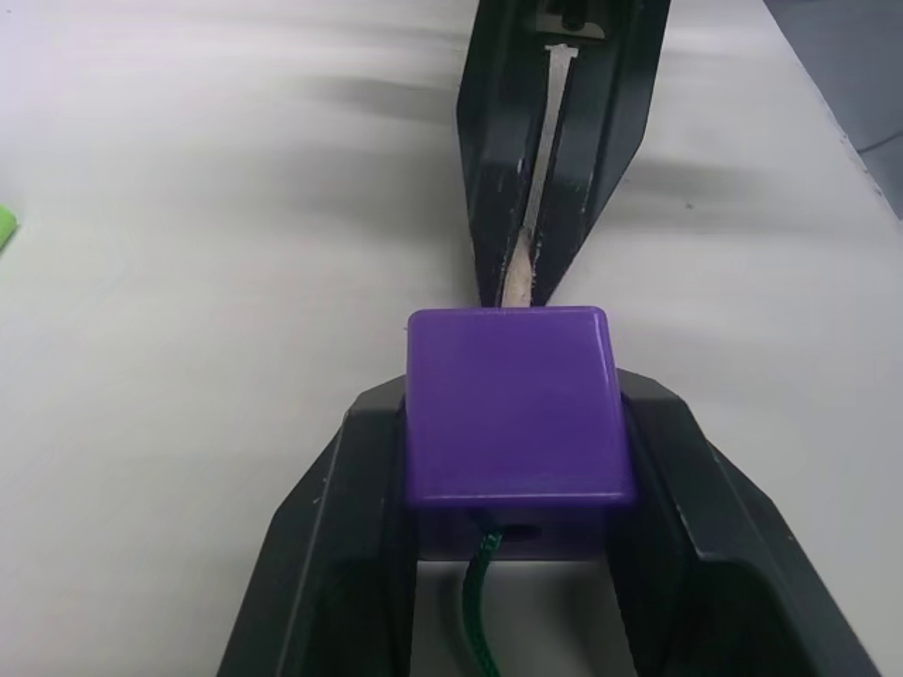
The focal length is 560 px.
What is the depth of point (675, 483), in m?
0.062
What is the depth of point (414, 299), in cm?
11.0
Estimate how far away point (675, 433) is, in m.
0.070
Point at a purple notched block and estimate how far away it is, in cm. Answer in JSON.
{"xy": [518, 440], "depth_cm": 6.9}
